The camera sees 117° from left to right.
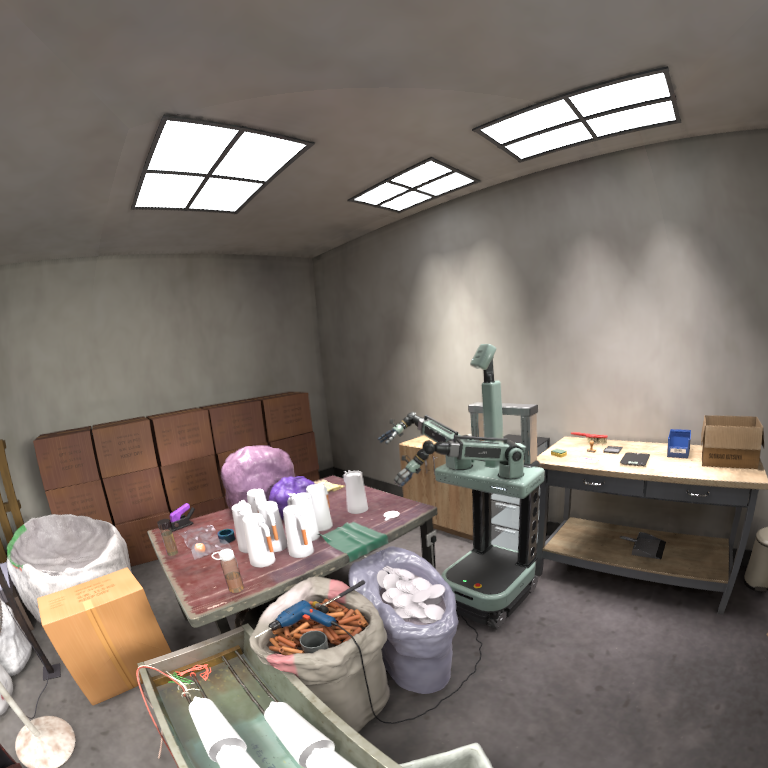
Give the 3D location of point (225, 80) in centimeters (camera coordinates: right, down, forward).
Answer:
(-71.8, -137.5, 121.3)

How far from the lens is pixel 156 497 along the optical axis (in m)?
2.89

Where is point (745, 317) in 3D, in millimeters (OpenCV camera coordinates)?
(2282, -420, 1578)

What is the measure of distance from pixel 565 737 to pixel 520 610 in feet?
3.30

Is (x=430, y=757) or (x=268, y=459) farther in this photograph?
(x=268, y=459)

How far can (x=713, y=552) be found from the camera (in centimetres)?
161.3

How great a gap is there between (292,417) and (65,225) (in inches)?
114.58

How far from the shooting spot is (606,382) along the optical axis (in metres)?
2.39

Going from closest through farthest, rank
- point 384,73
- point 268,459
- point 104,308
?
point 384,73
point 268,459
point 104,308

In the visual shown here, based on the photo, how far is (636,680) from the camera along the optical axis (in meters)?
1.16

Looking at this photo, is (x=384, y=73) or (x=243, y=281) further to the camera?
(x=243, y=281)

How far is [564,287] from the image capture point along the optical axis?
2.53 metres

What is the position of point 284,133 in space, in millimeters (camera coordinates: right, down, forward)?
(-573, -1443, 1792)

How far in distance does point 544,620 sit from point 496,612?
1.072 ft

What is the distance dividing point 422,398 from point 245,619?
8.599 feet

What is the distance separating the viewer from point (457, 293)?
3.26m

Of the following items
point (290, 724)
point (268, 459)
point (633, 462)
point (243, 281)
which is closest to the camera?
point (290, 724)

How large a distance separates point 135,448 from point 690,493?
13.227 feet

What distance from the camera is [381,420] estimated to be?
4.24 metres

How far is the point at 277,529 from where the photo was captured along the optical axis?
70.72 inches

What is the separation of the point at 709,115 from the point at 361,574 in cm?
334.2

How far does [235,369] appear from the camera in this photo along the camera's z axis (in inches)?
163.17

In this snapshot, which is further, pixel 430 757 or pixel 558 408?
pixel 558 408
